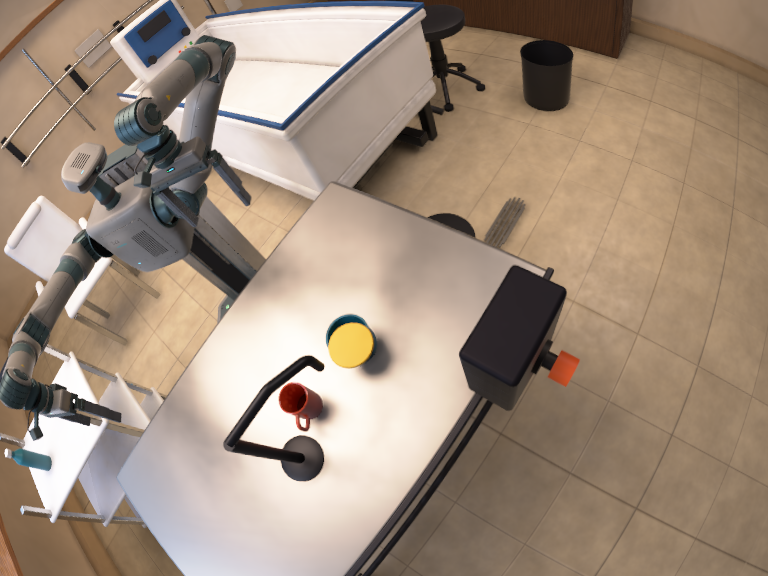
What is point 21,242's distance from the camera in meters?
1.793

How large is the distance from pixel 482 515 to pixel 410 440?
2.857ft

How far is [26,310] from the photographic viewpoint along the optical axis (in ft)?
9.462

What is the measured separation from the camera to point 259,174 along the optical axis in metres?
2.127

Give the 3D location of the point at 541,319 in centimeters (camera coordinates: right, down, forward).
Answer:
(27.3, 5.5, 65.6)

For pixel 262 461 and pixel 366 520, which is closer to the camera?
pixel 366 520

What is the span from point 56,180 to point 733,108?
576.4cm

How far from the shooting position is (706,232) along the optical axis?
5.457ft

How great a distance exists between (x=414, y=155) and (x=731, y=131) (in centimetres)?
229.9

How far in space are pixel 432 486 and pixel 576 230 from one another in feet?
4.677

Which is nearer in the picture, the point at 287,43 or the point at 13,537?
the point at 13,537

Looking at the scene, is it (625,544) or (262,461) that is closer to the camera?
(262,461)

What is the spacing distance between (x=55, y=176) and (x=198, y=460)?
3.470 metres

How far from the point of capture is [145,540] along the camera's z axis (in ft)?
5.581

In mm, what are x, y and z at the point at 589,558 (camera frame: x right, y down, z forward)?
(835, 1099, 1210)

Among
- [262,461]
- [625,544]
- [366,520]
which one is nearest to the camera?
[366,520]

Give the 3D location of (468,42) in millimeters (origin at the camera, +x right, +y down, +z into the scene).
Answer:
(725, -2106, 2929)

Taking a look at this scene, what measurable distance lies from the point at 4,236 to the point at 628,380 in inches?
189.30

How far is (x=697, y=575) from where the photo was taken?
997 mm

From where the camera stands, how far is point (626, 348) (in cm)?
156.4

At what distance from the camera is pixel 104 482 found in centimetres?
137.9

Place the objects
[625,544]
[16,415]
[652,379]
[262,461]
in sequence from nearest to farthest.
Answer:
[262,461] → [625,544] → [652,379] → [16,415]

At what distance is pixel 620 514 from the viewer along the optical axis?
1.256 meters
